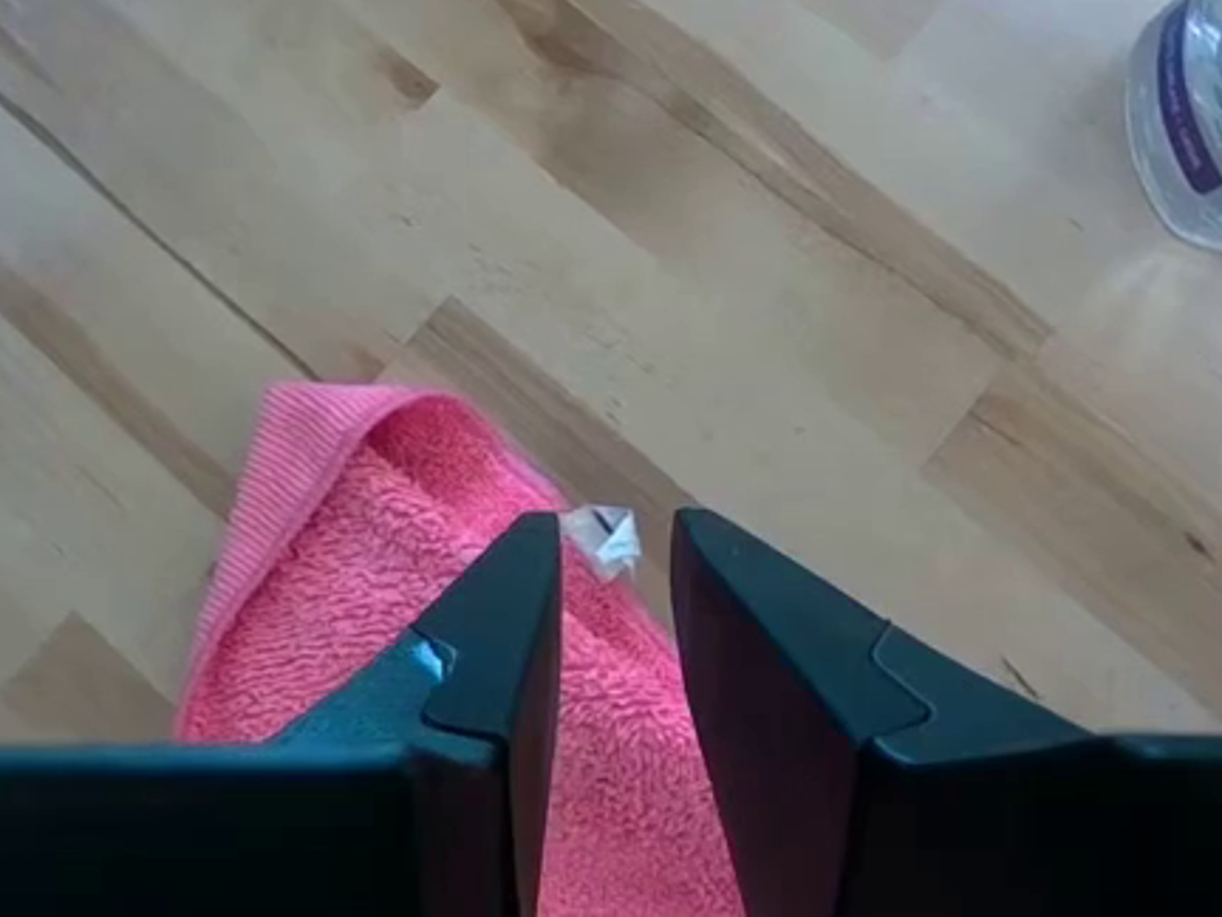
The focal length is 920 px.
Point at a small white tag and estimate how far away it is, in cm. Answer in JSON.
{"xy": [606, 536], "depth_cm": 22.9}
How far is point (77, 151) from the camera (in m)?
0.268
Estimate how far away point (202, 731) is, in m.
0.213
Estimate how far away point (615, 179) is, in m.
0.264
